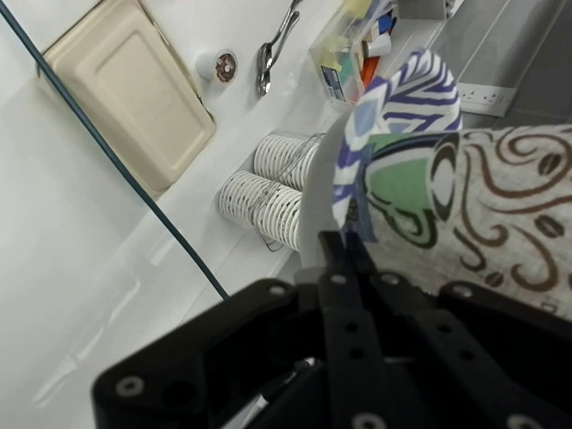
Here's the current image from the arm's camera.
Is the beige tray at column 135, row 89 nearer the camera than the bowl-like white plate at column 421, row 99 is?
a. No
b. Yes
a
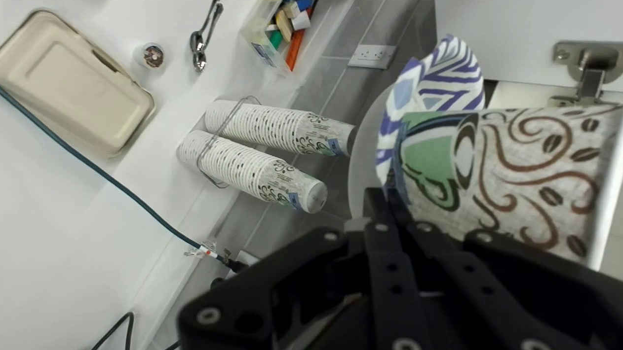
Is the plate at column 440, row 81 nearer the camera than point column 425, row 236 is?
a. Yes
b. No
b
